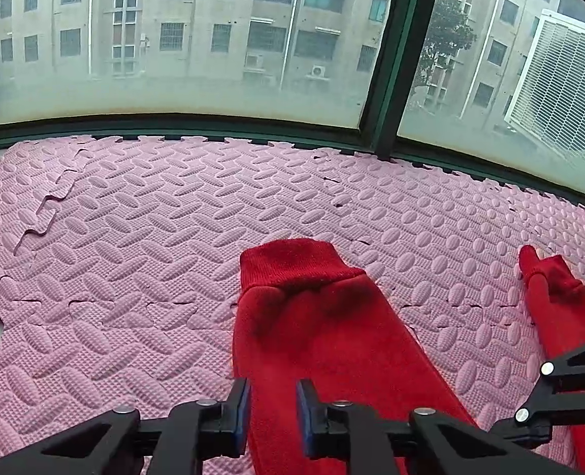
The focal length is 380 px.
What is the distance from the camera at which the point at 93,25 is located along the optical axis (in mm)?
392

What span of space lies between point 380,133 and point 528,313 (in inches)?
12.36

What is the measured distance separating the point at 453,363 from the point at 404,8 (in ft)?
1.413

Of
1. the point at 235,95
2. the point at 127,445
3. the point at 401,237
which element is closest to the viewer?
the point at 127,445

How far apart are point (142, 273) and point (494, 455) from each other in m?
0.243

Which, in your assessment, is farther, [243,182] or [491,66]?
[491,66]

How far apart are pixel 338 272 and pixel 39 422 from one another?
0.204 metres

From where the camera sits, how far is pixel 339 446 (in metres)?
0.089

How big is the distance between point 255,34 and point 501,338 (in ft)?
1.463

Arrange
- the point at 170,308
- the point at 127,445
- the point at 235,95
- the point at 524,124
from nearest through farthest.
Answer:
1. the point at 127,445
2. the point at 170,308
3. the point at 235,95
4. the point at 524,124

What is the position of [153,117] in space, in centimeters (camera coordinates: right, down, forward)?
(-18.7, -17.0, 47.7)

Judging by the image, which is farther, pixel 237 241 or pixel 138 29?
pixel 138 29

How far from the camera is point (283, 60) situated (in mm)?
473

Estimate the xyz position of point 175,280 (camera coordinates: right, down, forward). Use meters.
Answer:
(-0.082, 0.029, 0.254)

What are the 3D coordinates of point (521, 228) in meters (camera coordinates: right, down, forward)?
(0.306, -0.023, 0.442)

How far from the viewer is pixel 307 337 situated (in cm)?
21.5

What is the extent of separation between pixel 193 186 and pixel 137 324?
0.566 ft

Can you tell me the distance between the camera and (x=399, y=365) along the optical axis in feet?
0.697

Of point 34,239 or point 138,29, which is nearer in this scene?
point 34,239

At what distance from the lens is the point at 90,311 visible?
8.60 inches

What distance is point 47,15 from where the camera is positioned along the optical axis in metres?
0.363

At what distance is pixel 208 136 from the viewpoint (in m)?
0.470

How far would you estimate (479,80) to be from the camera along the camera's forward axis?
0.513 metres
